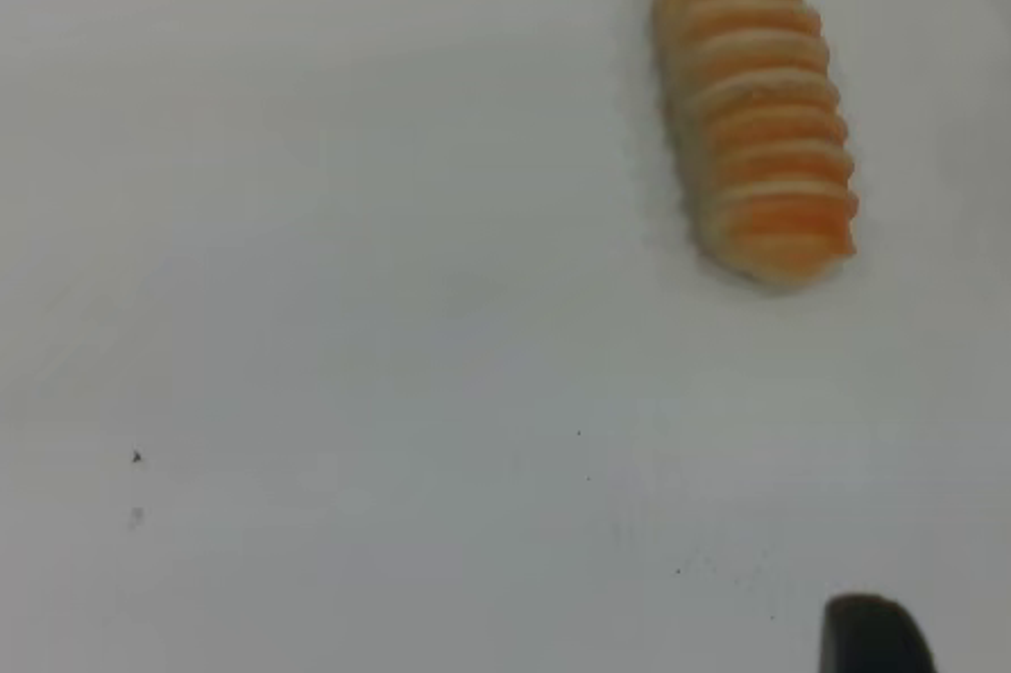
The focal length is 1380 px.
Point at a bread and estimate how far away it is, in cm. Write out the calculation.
Pixel: (751, 100)
Endpoints: (671, 129), (836, 90)
Apparent span = sqrt((836 - 671)^2 + (129 - 90)^2) = 170 px
Actual span ≈ 6.4 cm
Distance from the camera = focal length * actual span / apparent span = 1380 * 6.4 / 170 = 52.0 cm
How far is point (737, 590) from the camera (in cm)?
48.3
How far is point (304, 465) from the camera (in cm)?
48.5
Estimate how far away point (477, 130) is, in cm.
54.0
